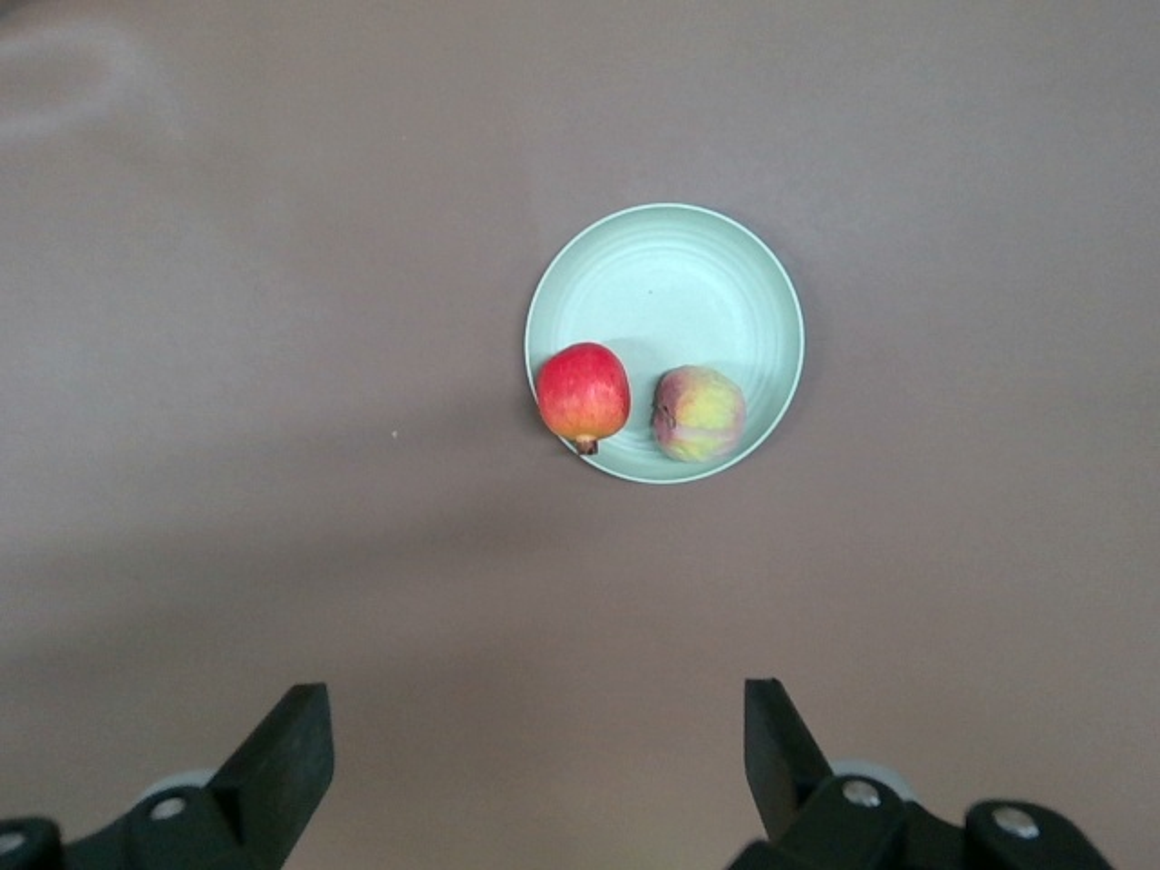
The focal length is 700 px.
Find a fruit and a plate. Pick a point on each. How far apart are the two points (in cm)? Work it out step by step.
Fruit: pixel (582, 385), depth ≈ 52.5 cm
Plate: pixel (666, 281), depth ≈ 57.7 cm
Offset across the image ≈ 11.2 cm
Depth offset = 57.7 - 52.5 = 5.2 cm
Total distance = √(offset across the image² + depth offset²) = √(11.2² + 5.2²) = 12.3 cm
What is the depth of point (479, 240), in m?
0.58
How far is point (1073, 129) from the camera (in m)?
0.54
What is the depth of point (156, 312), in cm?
60.3
